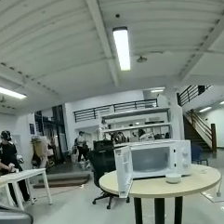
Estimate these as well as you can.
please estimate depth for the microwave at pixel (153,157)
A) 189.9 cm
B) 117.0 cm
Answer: B) 117.0 cm
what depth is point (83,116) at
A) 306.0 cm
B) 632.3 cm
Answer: B) 632.3 cm
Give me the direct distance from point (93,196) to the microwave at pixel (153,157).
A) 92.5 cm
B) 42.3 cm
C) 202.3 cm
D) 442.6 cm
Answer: C) 202.3 cm
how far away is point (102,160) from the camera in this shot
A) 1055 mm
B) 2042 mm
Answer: B) 2042 mm
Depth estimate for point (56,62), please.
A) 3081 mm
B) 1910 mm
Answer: A) 3081 mm
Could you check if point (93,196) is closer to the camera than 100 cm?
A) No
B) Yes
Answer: A) No
